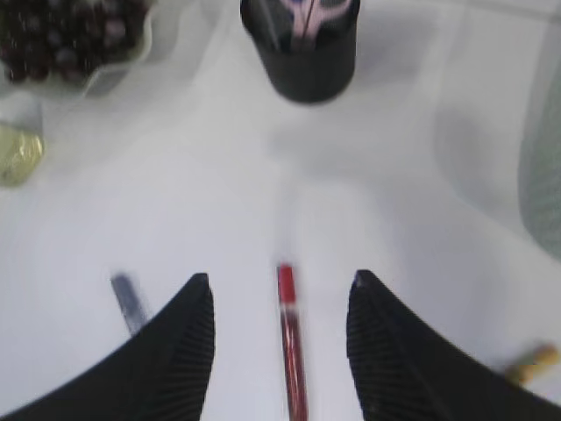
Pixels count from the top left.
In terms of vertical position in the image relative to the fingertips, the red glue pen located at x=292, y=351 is further down.
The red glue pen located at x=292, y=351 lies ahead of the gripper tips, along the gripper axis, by 158 mm.
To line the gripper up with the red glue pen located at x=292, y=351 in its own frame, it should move 13 mm right and 180 mm down.
